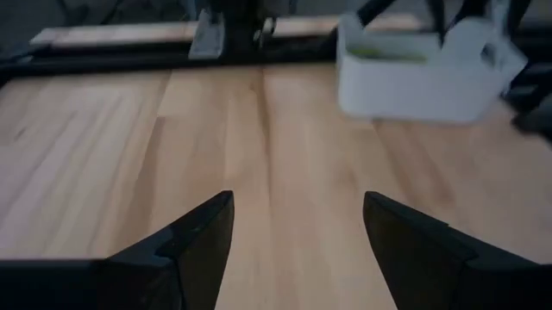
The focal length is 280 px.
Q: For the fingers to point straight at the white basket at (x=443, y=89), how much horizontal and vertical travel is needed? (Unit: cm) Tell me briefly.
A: 17.6 centimeters to the right and 2.0 centimeters up, then it's aligned.
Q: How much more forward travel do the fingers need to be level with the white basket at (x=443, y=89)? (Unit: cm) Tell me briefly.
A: Looks like 22.5 centimeters.
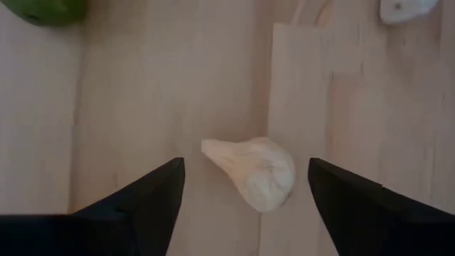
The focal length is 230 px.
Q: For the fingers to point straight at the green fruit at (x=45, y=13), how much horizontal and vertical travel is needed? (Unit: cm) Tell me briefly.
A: 12.1 centimeters to the left and 7.5 centimeters up, then it's aligned.
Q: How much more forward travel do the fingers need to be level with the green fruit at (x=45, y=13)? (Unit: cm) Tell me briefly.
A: Looks like 5.6 centimeters.
